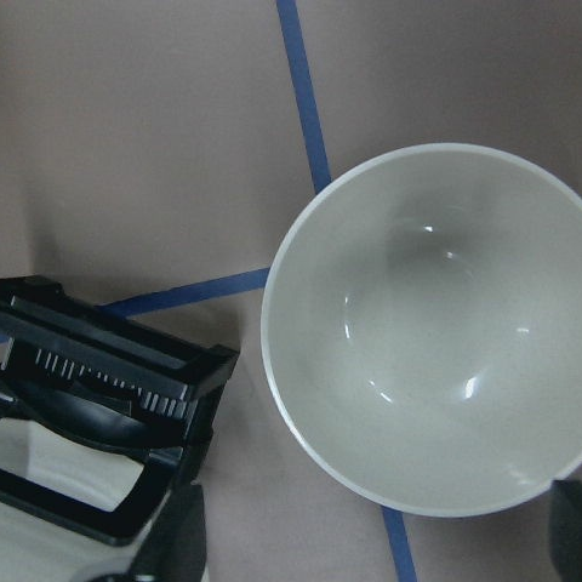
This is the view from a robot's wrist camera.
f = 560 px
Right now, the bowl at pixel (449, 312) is 15.6 centimetres from the gripper tips.
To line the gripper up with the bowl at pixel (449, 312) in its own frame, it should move 5.0 centimetres right and 3.1 centimetres up.
